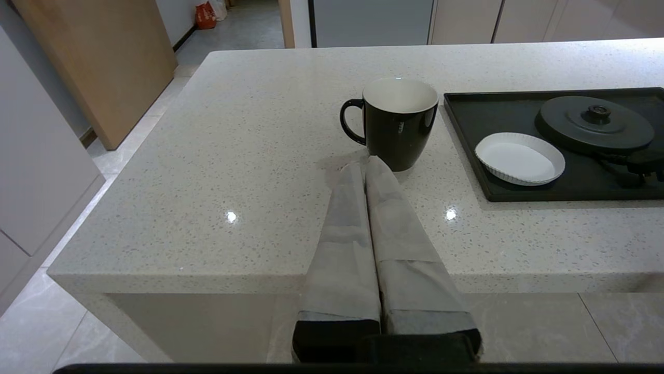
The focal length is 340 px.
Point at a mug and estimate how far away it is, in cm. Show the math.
Position in the image: (397, 103)
Opposite edges: (367, 148), (418, 80)
Apparent size = √((418 − 367)² + (148 − 80)²) = 85 px
Actual size ≈ 11.1 cm
Depth = focal length × actual size ÷ apparent size = 340 × 11.1 ÷ 85 = 44.4 cm
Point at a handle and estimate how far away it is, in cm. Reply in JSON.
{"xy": [356, 102], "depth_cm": 42.5}
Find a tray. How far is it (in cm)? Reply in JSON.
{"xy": [487, 113], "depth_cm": 55.5}
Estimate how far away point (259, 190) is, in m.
0.437
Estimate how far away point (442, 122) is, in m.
0.544
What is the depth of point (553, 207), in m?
0.405
